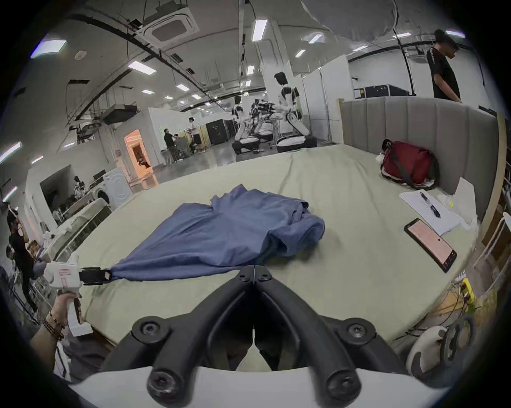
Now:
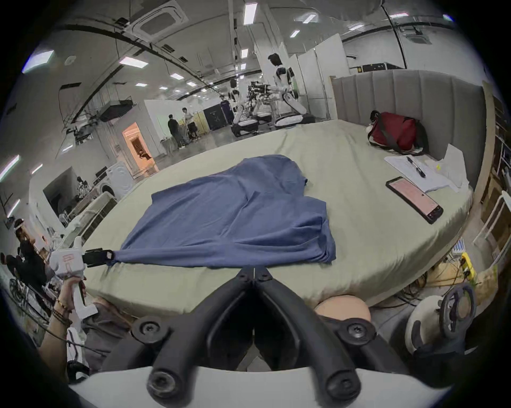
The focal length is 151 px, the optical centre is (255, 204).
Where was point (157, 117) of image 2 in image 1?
[159, 127]
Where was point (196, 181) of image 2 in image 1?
[194, 208]
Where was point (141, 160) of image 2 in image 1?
[140, 167]
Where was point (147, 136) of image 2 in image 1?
[148, 144]
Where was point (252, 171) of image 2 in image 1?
[259, 206]
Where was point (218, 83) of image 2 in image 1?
[222, 98]
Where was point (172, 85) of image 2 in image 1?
[177, 95]
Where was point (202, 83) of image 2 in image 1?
[206, 97]
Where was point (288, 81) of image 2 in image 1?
[293, 101]
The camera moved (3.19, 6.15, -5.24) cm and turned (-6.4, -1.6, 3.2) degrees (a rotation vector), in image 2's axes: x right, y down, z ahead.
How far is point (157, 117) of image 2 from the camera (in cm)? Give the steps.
Match in image 1: (159, 127)
Lens distortion: too large to triangulate
Estimated depth: about 543.2 cm
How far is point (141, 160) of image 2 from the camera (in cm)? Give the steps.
Match in image 1: (140, 167)
Lens distortion: too large to triangulate
Estimated depth: about 604.4 cm
